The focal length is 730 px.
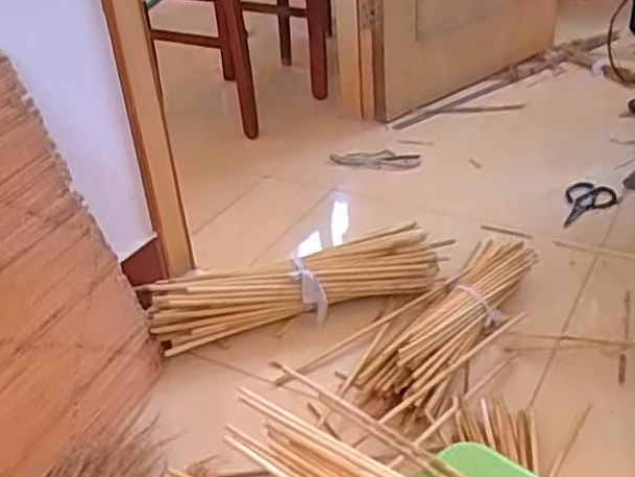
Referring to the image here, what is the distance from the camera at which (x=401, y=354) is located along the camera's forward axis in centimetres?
110.7

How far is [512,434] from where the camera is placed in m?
1.006

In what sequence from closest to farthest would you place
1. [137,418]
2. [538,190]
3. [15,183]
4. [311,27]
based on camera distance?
1. [15,183]
2. [137,418]
3. [538,190]
4. [311,27]

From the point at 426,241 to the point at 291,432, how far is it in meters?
0.758

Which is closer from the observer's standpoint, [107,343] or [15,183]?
[15,183]

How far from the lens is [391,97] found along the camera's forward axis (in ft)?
7.169

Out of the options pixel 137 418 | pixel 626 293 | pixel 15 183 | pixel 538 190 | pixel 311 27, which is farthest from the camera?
pixel 311 27

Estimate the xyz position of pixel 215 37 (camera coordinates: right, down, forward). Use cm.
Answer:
(-30.5, -60.1, 218.2)

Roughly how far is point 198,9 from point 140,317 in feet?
3.896

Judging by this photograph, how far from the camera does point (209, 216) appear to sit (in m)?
1.831

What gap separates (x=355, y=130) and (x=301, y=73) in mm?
740

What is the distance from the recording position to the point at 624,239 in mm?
1537

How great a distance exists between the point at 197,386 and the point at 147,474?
0.681 feet

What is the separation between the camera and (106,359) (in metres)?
1.104

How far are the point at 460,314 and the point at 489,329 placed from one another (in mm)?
61

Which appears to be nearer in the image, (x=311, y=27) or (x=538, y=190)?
(x=538, y=190)

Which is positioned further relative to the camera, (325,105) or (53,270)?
(325,105)

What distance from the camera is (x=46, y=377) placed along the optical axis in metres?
1.006

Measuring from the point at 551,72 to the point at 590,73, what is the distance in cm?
12.1

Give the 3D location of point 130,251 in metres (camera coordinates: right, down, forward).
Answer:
(-0.341, 0.023, 1.331)

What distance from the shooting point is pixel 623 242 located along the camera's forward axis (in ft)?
5.025

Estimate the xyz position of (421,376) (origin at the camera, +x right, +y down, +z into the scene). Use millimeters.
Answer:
(154, 203, 1071)

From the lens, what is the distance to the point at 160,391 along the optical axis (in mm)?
1164
